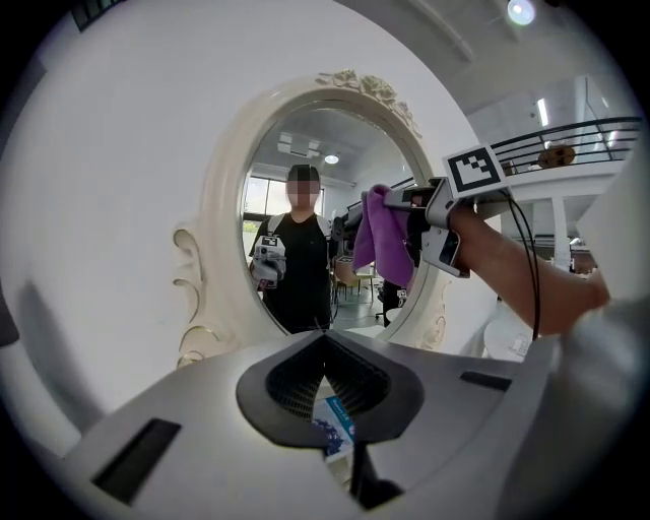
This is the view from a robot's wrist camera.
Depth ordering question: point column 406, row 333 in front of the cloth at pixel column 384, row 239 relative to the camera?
No
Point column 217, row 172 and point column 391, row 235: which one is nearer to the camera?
Point column 217, row 172
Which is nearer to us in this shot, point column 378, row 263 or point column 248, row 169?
Point column 248, row 169
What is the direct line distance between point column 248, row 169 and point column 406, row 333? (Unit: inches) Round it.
18 inches
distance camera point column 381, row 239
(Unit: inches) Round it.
10 inches
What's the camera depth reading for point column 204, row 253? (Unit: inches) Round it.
6 inches
